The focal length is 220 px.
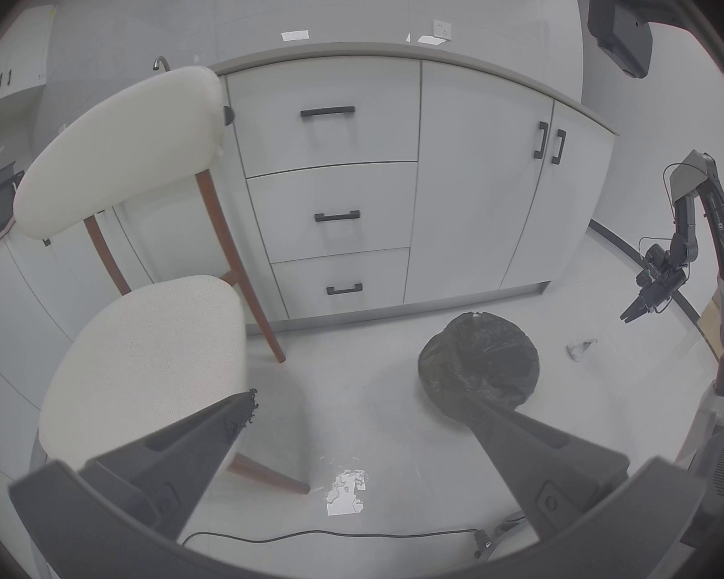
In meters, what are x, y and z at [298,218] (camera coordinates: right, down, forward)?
(-0.146, -0.164, 0.480)

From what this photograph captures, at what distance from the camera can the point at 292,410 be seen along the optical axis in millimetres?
566

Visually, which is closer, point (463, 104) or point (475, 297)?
point (463, 104)

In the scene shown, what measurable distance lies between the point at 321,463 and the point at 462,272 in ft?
2.27

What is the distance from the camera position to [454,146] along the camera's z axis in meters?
0.42

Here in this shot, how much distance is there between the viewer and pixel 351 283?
24.87 inches

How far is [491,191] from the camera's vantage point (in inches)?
19.85

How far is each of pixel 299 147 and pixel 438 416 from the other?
0.74m

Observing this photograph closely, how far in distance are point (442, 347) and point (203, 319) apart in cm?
44.4

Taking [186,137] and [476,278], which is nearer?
[186,137]

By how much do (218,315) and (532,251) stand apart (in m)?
0.93

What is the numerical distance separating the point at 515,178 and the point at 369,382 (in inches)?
28.37

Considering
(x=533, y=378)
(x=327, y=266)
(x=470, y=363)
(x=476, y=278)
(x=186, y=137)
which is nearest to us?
(x=186, y=137)

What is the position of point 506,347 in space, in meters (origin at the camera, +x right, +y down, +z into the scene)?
(0.337, 0.134, 0.446)

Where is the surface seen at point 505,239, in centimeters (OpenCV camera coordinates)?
(45.6, -16.1, 61.4)

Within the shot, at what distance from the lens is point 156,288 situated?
329 mm

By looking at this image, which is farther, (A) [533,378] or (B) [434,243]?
(B) [434,243]

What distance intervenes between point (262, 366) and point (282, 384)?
0.11 m

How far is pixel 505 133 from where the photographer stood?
15.87 inches

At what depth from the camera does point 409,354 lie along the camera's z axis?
709mm

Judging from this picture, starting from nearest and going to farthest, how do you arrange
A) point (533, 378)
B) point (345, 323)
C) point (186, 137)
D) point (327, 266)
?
point (186, 137), point (533, 378), point (327, 266), point (345, 323)

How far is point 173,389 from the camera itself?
0.18 meters

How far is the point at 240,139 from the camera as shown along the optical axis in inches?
13.62
